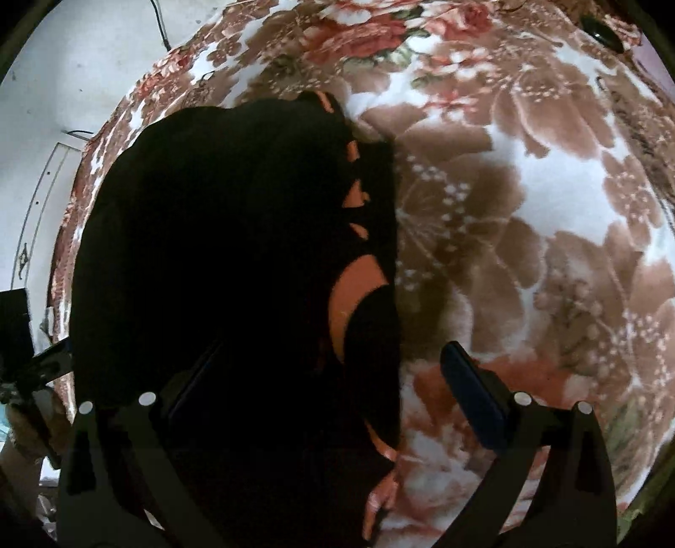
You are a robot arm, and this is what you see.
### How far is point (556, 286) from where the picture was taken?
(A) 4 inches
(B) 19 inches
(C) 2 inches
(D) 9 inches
(A) 4 inches

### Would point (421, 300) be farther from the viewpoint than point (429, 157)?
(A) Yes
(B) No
(B) No

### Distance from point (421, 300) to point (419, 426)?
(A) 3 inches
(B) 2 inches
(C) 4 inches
(A) 3 inches

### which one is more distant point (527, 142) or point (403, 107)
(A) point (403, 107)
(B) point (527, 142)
(A) point (403, 107)

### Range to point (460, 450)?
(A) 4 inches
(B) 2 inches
(A) 4 inches

